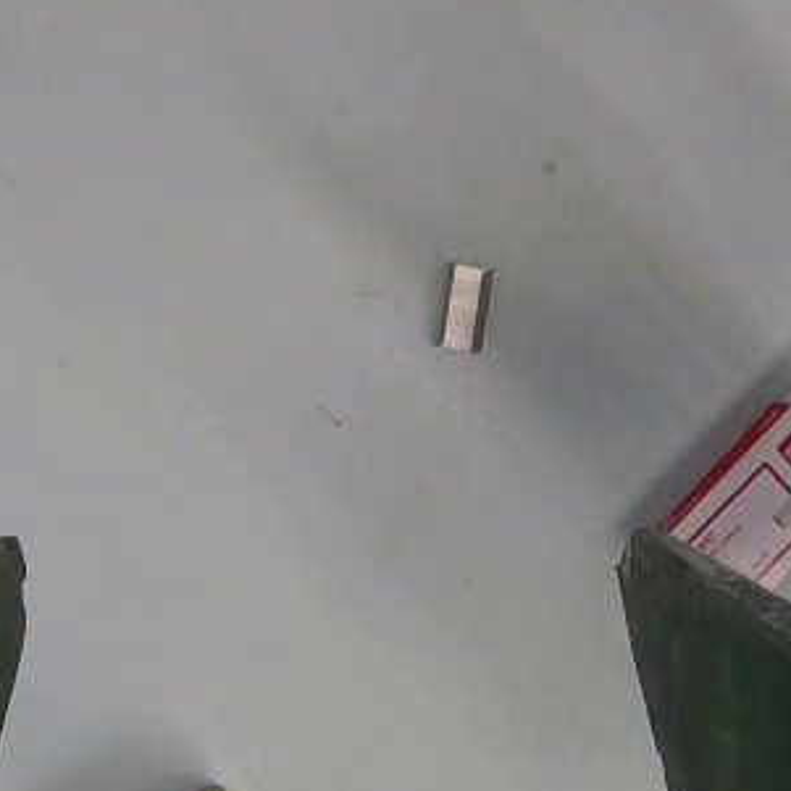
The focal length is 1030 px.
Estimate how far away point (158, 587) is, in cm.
30.5
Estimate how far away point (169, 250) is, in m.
0.30
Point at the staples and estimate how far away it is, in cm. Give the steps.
Location: (466, 306)
Endpoints: (461, 352), (471, 263)
Size in pixels = sqrt((471 - 461)^2 + (352 - 263)^2) = 90 px
Real size: about 2.8 cm
Distance = focal length * real size / size in pixels = 1030 * 2.8 / 90 = 32.0 cm
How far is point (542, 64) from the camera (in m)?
0.32
